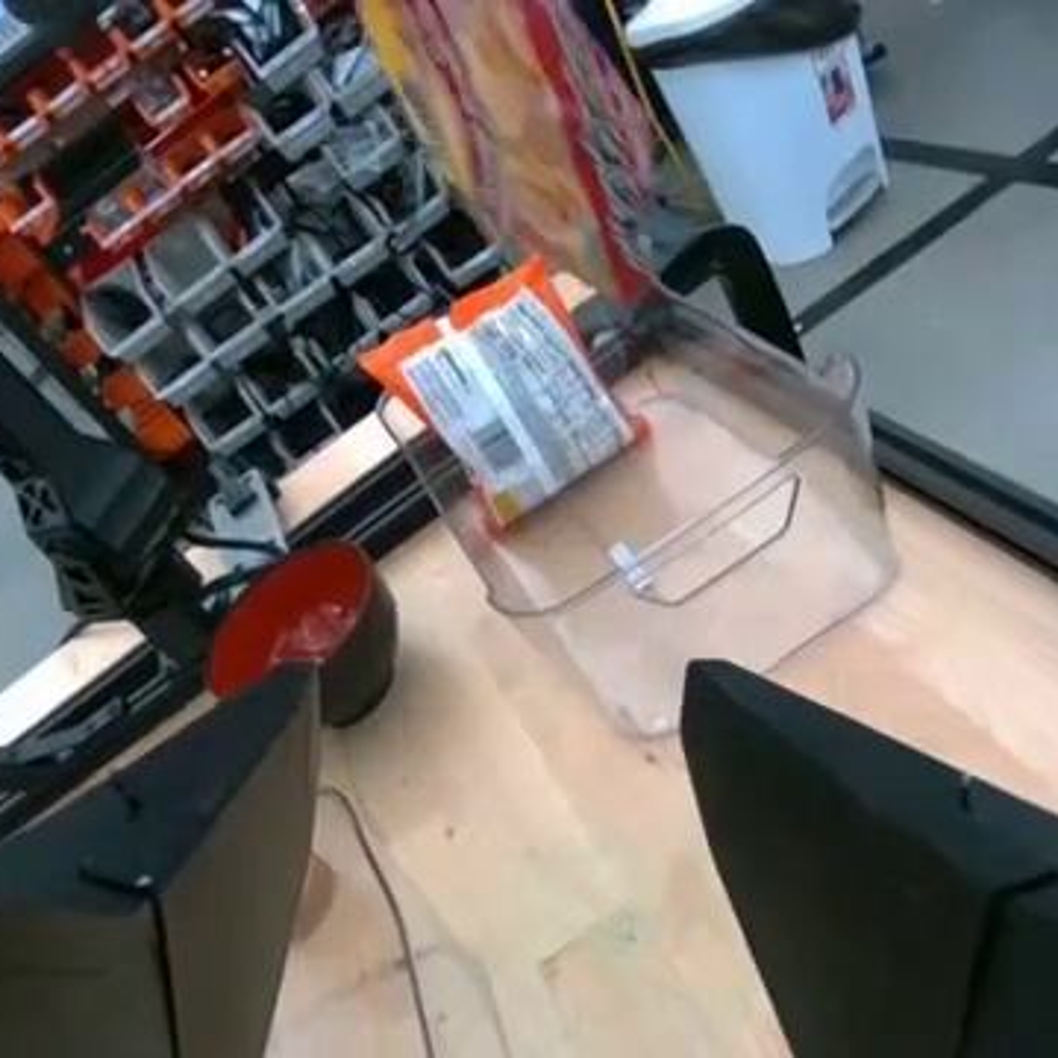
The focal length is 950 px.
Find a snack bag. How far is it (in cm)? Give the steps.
Pixel: (492, 371)
Endpoints: (450, 312), (562, 488)
Size in pixels = √((562 − 450)² + (488 − 312)²) = 209 px
Physical size ≈ 11.9 cm
Depth = focal length × physical size ÷ size in pixels = 950 × 11.9 ÷ 209 = 54.1 cm
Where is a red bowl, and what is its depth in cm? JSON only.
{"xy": [315, 615], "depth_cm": 55.8}
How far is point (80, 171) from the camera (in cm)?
200.1
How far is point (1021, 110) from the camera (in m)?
2.039
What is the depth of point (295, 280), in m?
2.121
